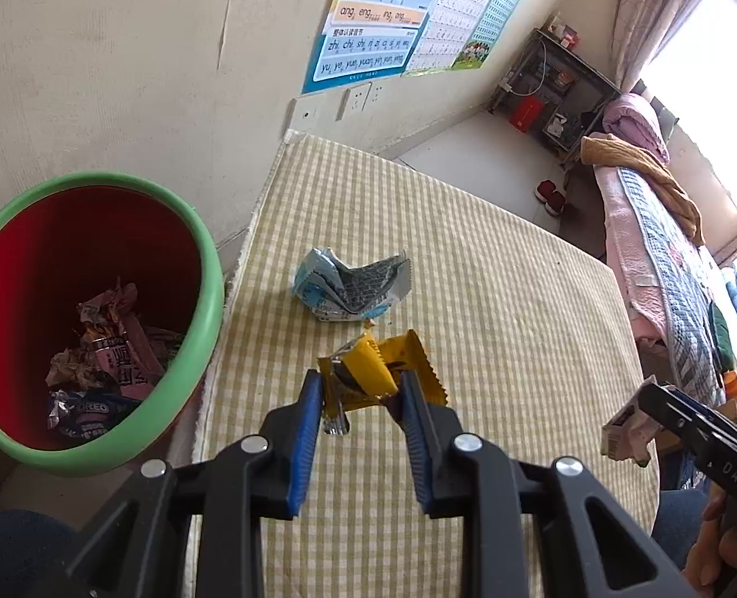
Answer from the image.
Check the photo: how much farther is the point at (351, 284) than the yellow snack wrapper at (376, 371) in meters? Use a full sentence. From the camera, the point at (351, 284) is more distant than the yellow snack wrapper at (376, 371) by 0.12 m.
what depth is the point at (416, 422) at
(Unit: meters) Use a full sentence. The z-distance from the camera to the point at (416, 422) is 0.09 m.
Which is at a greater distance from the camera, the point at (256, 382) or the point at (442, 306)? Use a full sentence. Looking at the point at (256, 382) and the point at (442, 306), the one further back is the point at (442, 306).
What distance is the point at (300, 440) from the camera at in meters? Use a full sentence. The z-distance from the camera to the point at (300, 440) is 0.08 m.
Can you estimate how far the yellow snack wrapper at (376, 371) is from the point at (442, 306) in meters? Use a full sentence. The direct distance between the point at (442, 306) and the yellow snack wrapper at (376, 371) works out to 0.20 m.
